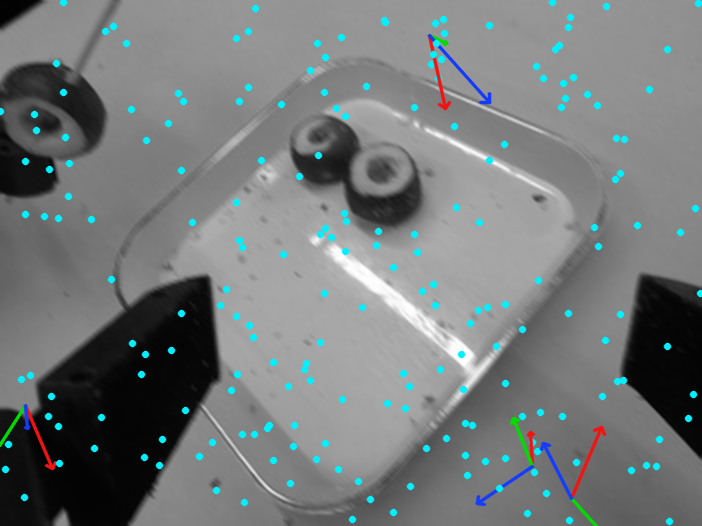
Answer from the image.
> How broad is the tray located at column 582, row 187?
6.0 inches
